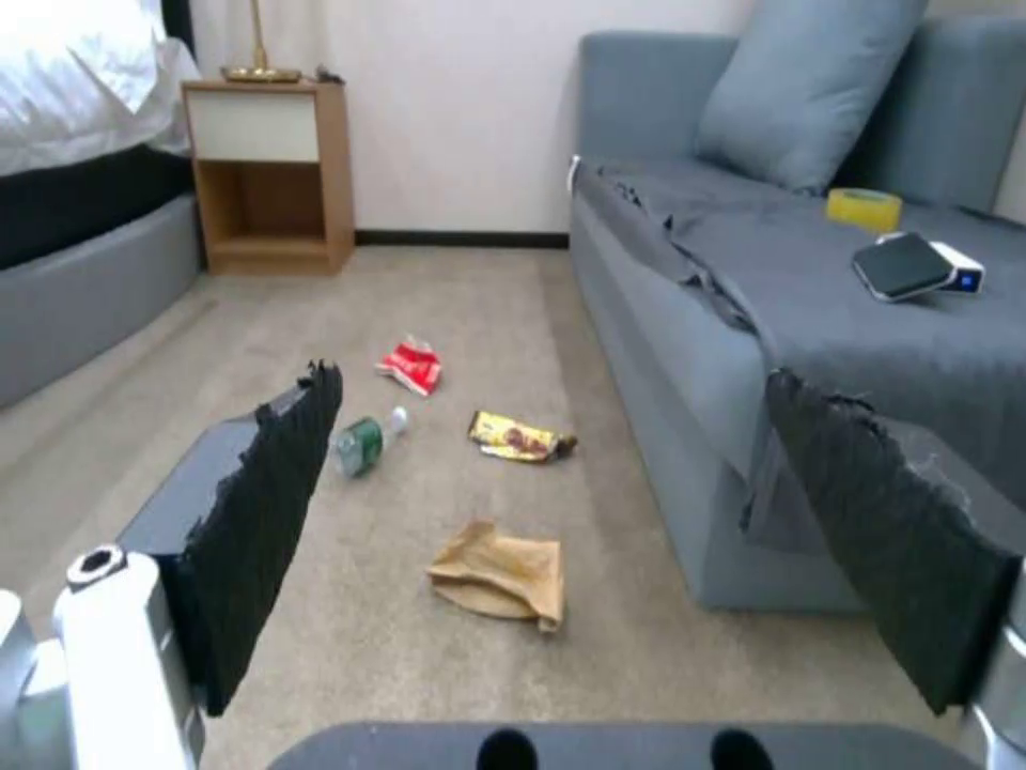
the brown paper bag length ... 6.9 inches
the brown paper bag distance to camera ... 26.7 inches
